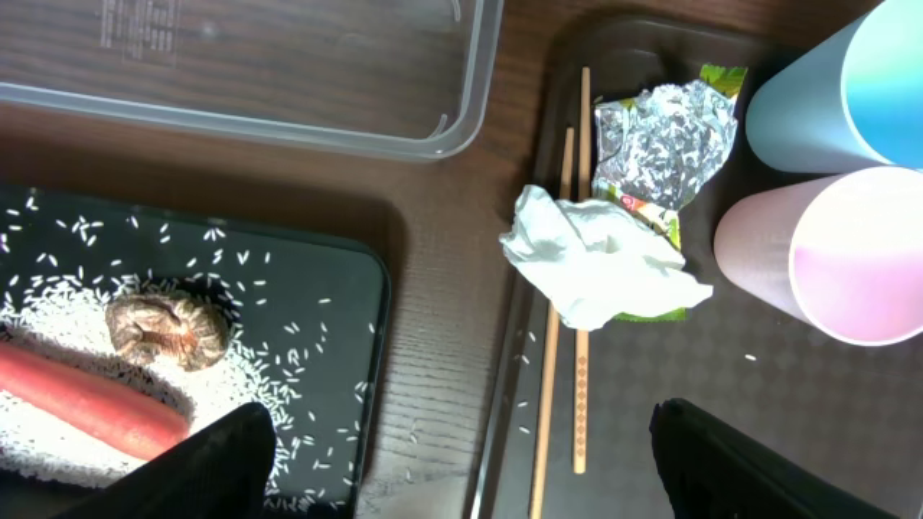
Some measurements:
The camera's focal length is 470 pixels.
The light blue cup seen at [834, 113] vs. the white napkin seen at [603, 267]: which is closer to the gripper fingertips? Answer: The white napkin.
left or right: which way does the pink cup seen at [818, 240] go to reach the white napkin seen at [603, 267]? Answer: Left.
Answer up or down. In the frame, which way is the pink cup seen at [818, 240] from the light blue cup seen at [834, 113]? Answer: Down.
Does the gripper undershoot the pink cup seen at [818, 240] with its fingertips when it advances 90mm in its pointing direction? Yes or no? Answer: Yes.
